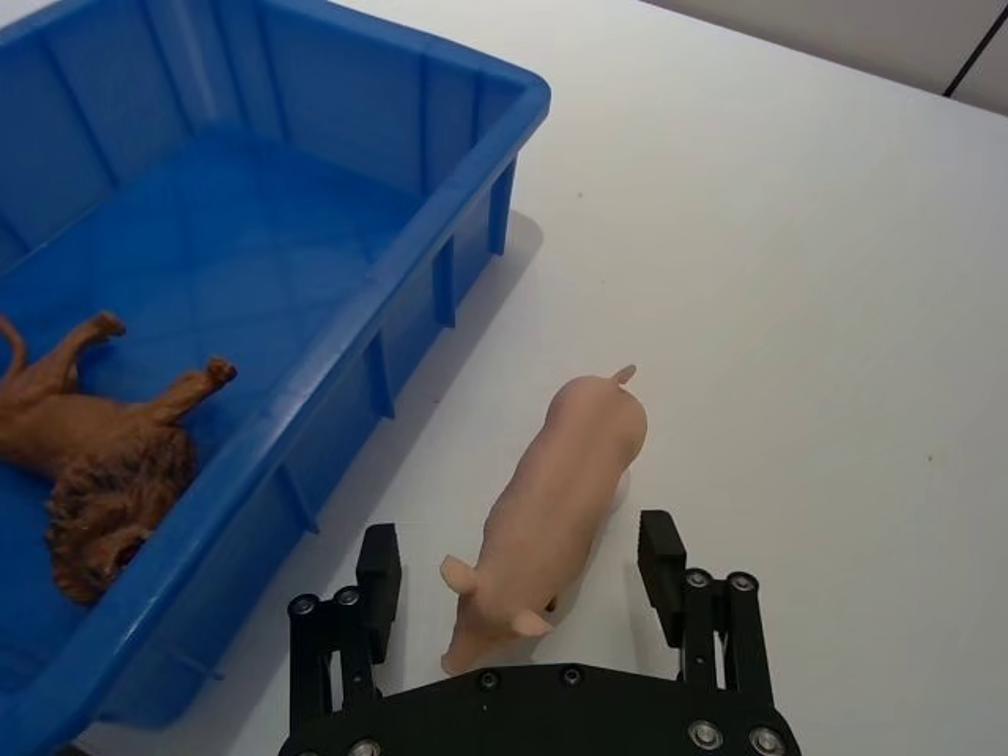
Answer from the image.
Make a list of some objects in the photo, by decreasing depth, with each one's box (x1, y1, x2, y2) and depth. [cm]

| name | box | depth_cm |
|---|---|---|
| blue plastic bin | [0, 0, 550, 756] | 28.1 |
| brown toy lion | [0, 312, 236, 605] | 16.2 |
| pink toy pig | [441, 365, 647, 674] | 16.2 |

